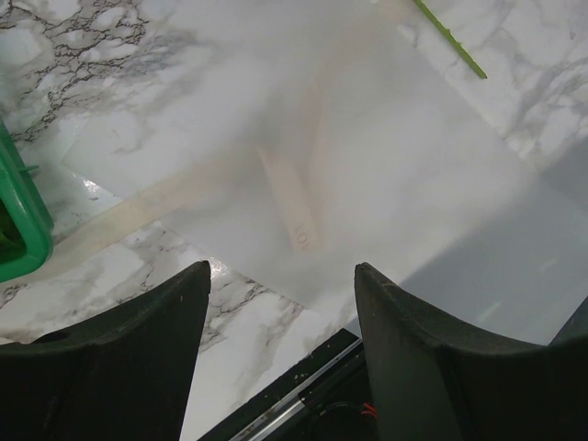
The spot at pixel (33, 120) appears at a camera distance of 26 centimeters.
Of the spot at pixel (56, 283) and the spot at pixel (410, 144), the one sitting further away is the spot at pixel (410, 144).
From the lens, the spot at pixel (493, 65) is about 35 centimeters away.
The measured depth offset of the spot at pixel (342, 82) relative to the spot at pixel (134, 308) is 22 centimeters.
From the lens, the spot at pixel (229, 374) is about 35 centimeters away.
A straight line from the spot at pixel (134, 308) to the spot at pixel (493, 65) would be 39 centimeters long.
